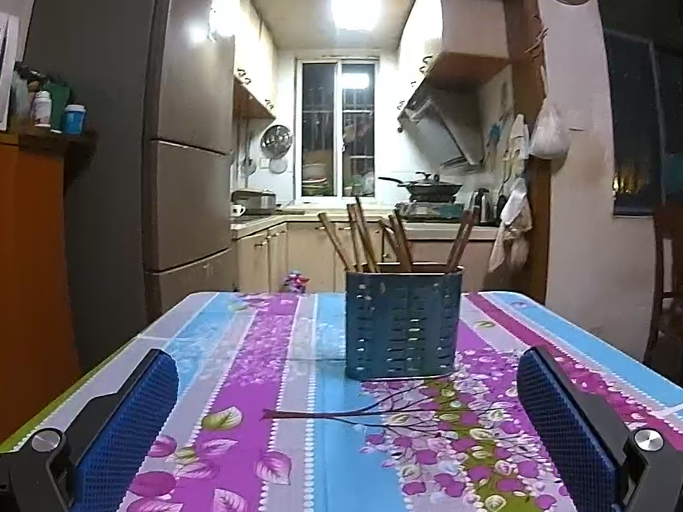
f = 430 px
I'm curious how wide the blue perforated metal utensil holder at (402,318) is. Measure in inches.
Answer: Around 5.5 in across.
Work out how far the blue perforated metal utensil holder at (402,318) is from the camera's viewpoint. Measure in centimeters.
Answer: It's 50.8 cm away.
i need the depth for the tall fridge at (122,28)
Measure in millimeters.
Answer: Maybe 1009 mm.
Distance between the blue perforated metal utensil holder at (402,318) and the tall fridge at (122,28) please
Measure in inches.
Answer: Somewhere around 43.5 in.
